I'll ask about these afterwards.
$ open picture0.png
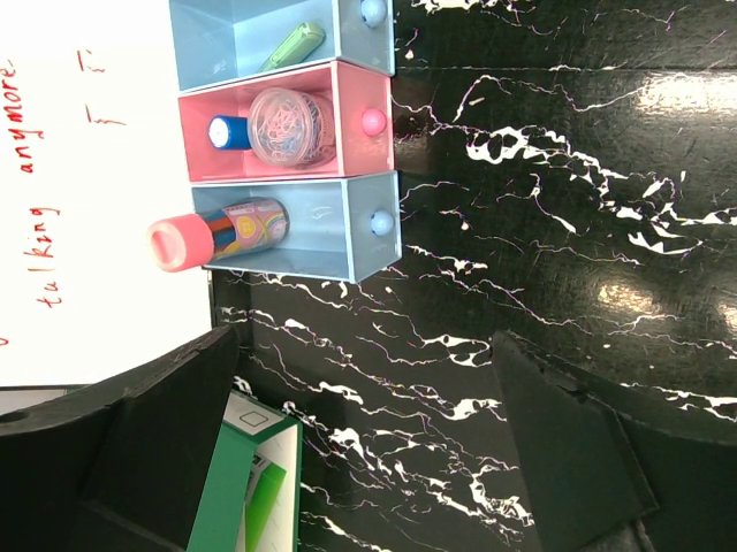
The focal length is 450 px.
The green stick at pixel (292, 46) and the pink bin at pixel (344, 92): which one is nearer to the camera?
pink bin

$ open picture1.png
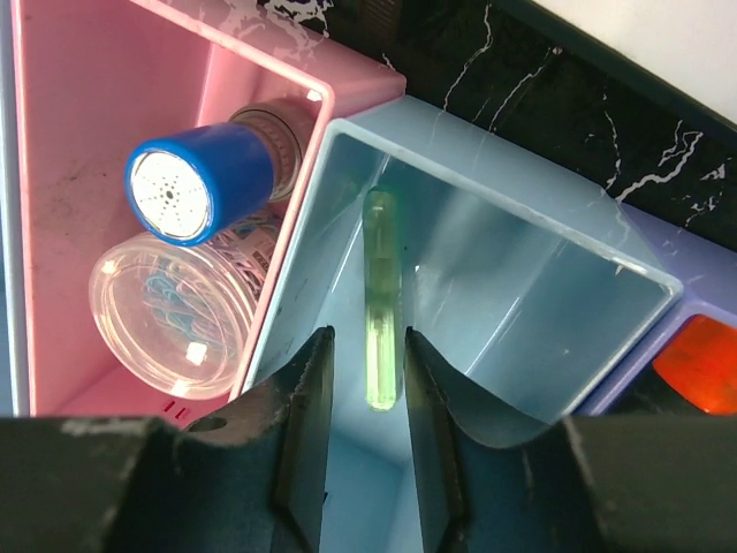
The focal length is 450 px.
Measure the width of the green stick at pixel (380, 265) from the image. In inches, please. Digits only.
0.5

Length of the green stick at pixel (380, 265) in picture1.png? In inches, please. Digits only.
3.3

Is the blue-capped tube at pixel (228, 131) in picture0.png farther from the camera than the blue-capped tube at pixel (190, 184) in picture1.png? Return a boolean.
true

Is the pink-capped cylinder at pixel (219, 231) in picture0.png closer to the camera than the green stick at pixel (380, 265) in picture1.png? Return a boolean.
false

